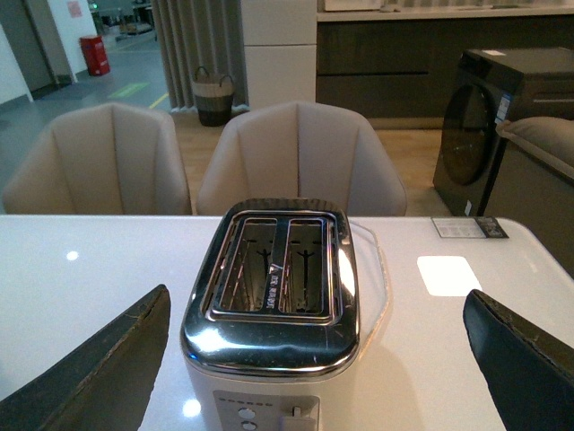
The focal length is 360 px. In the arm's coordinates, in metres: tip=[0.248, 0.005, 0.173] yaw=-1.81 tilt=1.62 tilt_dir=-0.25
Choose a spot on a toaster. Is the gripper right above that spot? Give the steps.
Toaster: at (270, 327)
Where the gripper would land: below the image
Gap right in the image ≈ -0.026 m
Gap up in the image ≈ 0.141 m
Image right, in the arm's axes = (cos(yaw), sin(yaw)) = (cos(-1.81), sin(-1.81)) = (-0.237, -0.972)
Image up, in the arm's axes = (-sin(yaw), cos(yaw)) = (0.972, -0.237)
Move = gap right × image right + gap up × image up = -0.026 × (-0.237, -0.972) + 0.141 × (0.972, -0.237) = (0.143, -0.008) m
New position = tip + move = (0.248, 0.005) + (0.143, -0.008) = (0.391, -0.003) m
Length of the move = √(0.143² + (-0.008)²) = 0.143 m
Lined up (within 0.02 m)? 0.143 ≥ 0.02, so no
